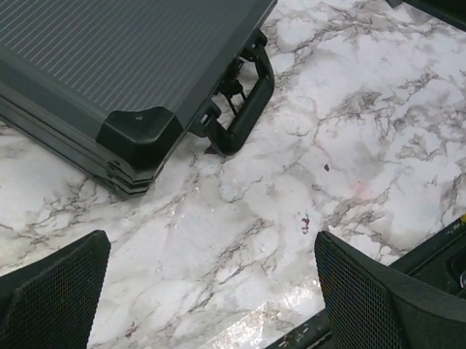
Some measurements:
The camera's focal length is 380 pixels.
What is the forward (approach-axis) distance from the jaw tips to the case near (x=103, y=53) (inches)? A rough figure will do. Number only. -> 7
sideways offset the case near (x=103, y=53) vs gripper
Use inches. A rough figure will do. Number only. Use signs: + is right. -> -4
